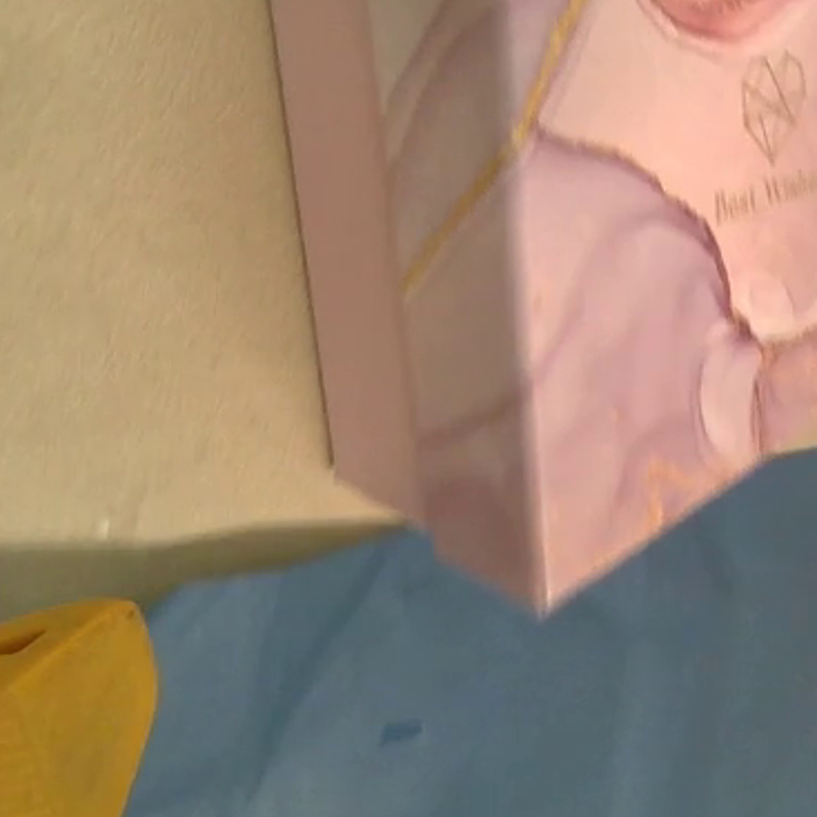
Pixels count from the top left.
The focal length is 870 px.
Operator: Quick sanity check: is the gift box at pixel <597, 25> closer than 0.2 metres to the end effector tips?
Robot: Yes.
